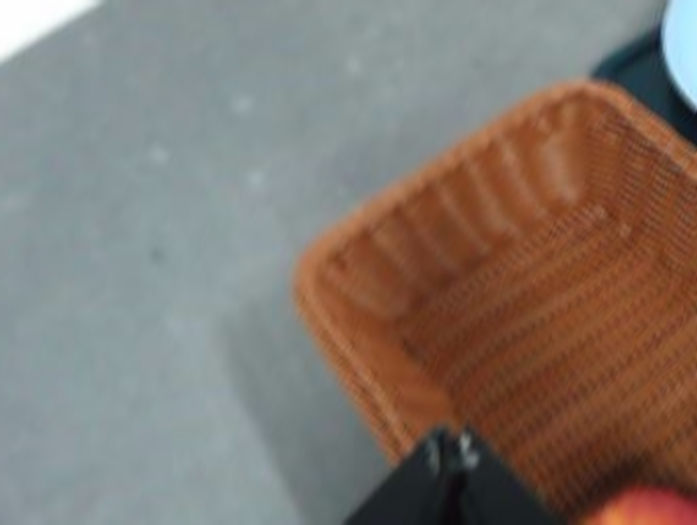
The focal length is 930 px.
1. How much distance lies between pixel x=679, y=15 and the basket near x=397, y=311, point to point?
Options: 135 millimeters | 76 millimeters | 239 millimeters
239 millimeters
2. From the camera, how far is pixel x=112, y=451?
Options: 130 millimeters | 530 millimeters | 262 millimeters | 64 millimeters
530 millimeters
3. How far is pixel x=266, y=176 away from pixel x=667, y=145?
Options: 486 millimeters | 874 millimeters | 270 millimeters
270 millimeters
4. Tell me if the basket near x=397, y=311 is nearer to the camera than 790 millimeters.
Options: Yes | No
Yes
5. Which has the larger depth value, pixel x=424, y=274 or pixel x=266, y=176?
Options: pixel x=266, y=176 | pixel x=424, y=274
pixel x=266, y=176
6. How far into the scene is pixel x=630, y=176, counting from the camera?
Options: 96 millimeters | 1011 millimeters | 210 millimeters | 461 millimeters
461 millimeters
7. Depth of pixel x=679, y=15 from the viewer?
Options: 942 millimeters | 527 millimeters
527 millimeters
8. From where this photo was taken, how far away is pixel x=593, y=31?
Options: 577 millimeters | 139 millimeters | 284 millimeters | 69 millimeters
577 millimeters
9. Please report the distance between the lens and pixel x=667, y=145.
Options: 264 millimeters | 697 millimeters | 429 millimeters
429 millimeters
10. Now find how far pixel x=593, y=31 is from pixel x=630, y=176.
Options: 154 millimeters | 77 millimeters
154 millimeters
